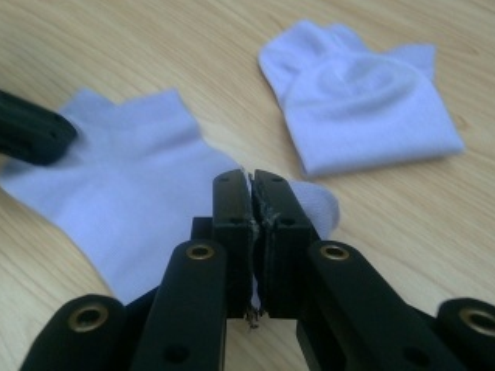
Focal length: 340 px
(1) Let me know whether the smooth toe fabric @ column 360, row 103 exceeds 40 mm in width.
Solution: yep
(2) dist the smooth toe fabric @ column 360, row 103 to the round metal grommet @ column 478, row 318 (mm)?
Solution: 137 mm
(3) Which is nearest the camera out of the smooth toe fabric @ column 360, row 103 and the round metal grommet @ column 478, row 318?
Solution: the round metal grommet
